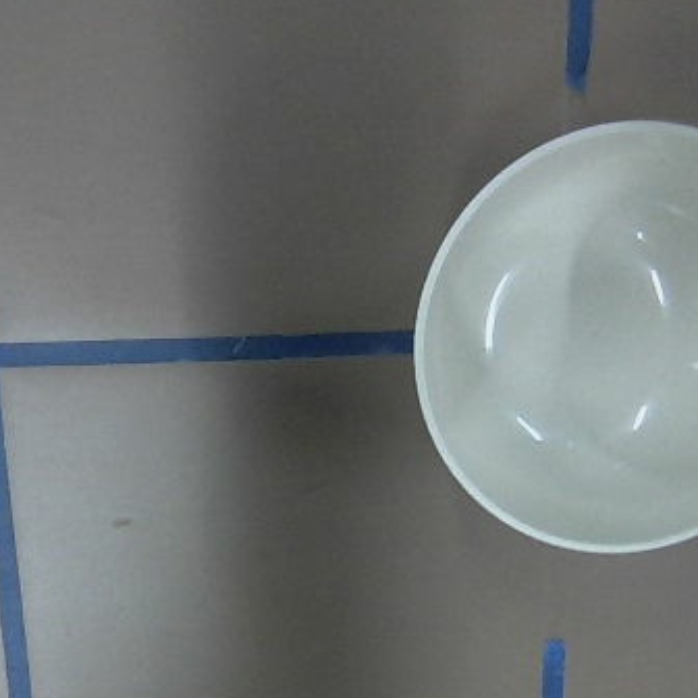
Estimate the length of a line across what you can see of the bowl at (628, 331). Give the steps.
Real span ≈ 15.0 cm
Opposite edges: (625, 123), (625, 551)
Apparent span = 551 - 123 = 428 px
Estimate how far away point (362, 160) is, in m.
0.383
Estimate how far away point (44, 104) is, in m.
0.370
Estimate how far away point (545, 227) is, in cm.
38.3
